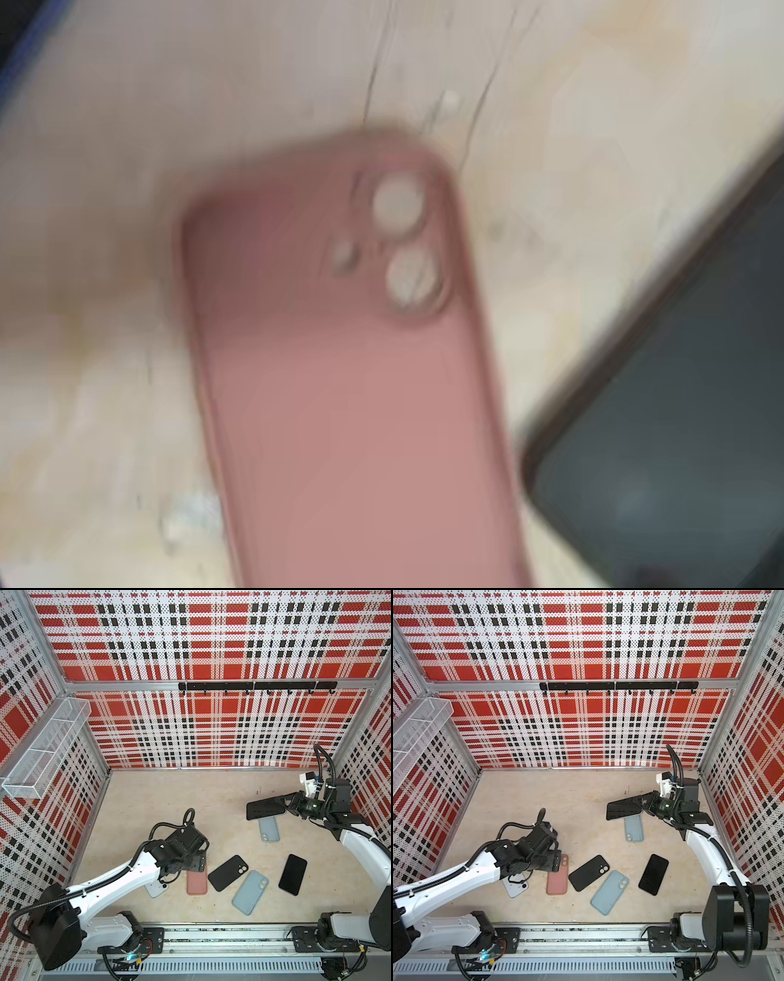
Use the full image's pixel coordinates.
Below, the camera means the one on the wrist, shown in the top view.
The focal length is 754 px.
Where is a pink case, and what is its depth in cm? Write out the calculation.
Location: (362, 454)
Opposite edges: (218, 494), (508, 438)
Size in pixels = sqrt((508 - 218)^2 + (494 - 438)^2) = 295 px
True size: about 7.7 cm
Depth = focal length * true size / size in pixels = 754 * 7.7 / 295 = 19.7 cm
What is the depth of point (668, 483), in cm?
19.9
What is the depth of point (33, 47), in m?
0.188
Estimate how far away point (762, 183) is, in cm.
20.3
